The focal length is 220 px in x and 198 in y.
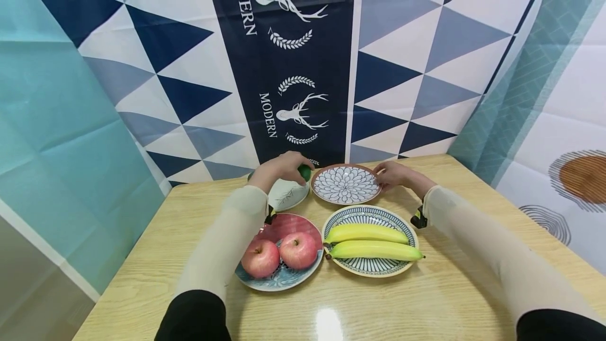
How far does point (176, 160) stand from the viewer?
75.3cm

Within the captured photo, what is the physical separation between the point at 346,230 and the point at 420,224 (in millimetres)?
163

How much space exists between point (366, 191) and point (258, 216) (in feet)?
1.198

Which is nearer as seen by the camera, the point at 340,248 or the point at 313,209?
the point at 340,248

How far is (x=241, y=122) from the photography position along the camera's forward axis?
676 millimetres

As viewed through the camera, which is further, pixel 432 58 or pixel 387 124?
pixel 387 124

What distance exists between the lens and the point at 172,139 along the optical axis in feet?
2.263

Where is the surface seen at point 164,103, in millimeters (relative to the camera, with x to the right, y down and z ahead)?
(-358, -203, 611)

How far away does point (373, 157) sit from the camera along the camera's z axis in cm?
80.0

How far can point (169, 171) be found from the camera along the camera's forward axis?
0.792 m

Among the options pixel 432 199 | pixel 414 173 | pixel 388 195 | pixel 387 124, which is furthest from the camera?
pixel 387 124

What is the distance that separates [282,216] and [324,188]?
0.574 feet

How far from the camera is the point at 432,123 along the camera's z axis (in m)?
0.668

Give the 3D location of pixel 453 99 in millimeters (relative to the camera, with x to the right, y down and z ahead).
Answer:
(432, -215, 613)

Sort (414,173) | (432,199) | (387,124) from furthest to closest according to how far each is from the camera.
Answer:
(387,124) → (414,173) → (432,199)

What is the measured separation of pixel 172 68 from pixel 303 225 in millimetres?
539

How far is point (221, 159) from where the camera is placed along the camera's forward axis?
76.9cm

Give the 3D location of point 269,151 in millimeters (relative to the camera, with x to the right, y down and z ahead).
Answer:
(-89, -72, 765)

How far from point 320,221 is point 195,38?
577 millimetres

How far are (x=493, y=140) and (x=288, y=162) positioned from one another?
634mm

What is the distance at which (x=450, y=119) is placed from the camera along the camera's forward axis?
66.0cm

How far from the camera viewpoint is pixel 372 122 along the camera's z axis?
0.687 metres
